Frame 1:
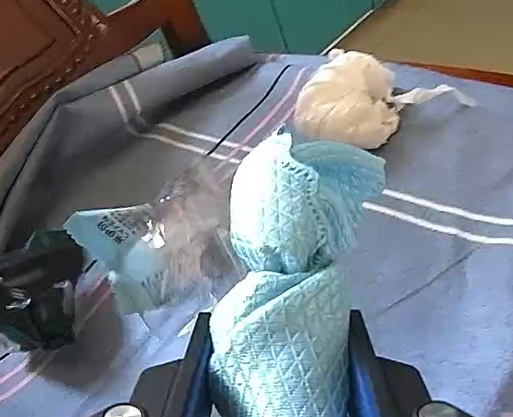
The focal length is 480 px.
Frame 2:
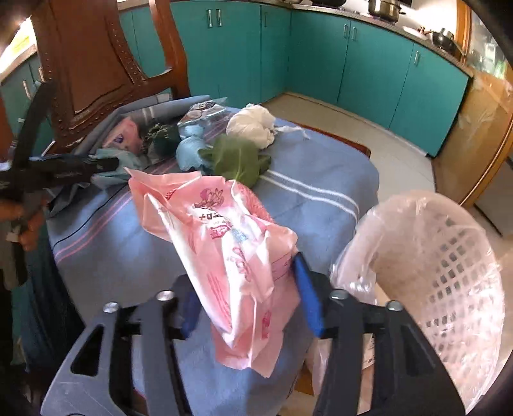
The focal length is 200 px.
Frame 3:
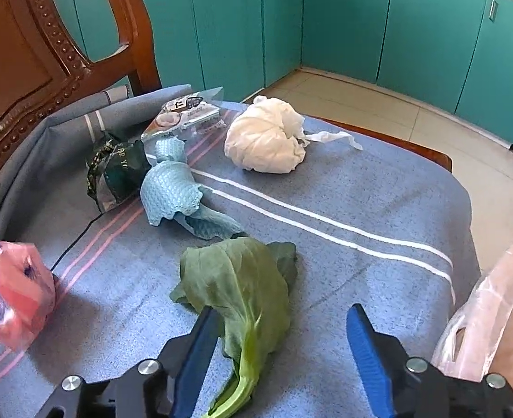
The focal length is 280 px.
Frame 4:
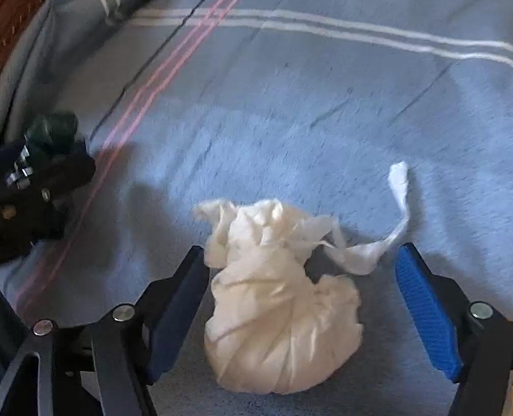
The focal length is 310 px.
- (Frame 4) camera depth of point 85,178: 15.8 centimeters
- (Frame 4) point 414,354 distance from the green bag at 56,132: 21.3 centimeters
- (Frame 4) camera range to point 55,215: 15.6 centimeters
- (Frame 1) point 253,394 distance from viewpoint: 9.8 centimeters
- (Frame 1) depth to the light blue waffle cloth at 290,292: 10.7 centimeters
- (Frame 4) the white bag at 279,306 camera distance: 9.7 centimeters
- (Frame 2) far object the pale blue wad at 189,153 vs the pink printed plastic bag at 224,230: The pale blue wad
